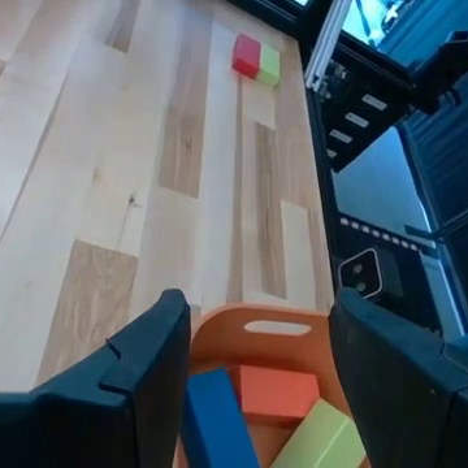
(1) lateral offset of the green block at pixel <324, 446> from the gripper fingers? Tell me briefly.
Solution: Looks like 0.050 m right.
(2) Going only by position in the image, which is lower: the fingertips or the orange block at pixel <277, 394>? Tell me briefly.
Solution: In the image, the orange block at pixel <277, 394> appears lower than the fingertips.
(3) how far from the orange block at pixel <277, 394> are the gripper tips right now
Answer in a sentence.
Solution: The gap is 0.179 m.
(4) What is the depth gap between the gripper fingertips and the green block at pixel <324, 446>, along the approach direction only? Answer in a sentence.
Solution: The green block at pixel <324, 446> is 0.090 m ahead.
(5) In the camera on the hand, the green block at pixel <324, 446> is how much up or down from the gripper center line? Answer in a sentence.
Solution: That's 0.140 m down, gripper frame.
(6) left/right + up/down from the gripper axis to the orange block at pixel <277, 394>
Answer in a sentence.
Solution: To line the gripper up with the orange block at pixel <277, 394> in its own frame, it should move 0.026 m right and 0.129 m down.
